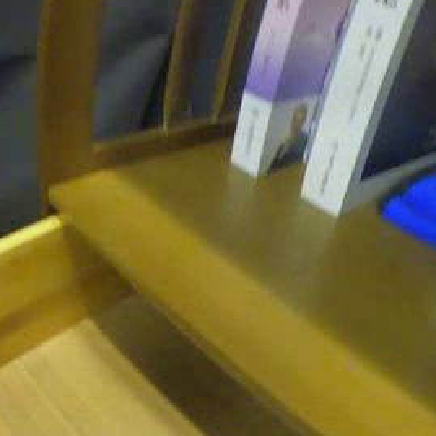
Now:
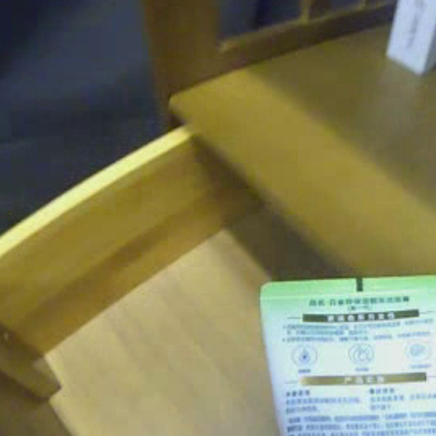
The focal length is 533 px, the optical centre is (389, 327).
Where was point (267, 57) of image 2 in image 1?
[132, 161]
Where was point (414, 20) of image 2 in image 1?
[250, 128]
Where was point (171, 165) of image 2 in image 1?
[47, 247]
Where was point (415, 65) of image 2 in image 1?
[252, 170]
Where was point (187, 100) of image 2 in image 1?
[63, 191]
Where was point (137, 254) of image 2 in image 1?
[12, 328]
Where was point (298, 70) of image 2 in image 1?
[156, 172]
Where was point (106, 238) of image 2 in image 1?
out of view
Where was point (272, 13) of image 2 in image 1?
[145, 126]
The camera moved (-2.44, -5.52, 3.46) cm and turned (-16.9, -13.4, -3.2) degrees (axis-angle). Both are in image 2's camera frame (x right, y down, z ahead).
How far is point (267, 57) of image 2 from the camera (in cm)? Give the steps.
Match in image 1: (132, 161)
Lens distortion: too large to triangulate
Estimated depth ≈ 28.1 cm
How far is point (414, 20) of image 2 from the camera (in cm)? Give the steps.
Match in image 1: (250, 128)
Lens distortion: too large to triangulate
Estimated depth ≈ 25.7 cm
